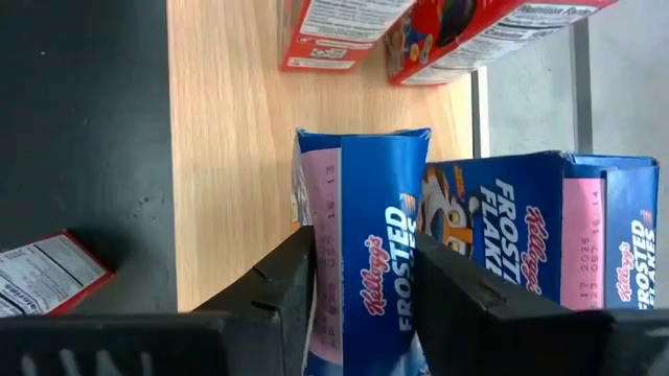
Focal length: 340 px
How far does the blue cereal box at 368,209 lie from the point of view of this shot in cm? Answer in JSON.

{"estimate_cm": 8.6}

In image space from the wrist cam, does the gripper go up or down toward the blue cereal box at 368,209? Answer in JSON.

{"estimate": "up"}

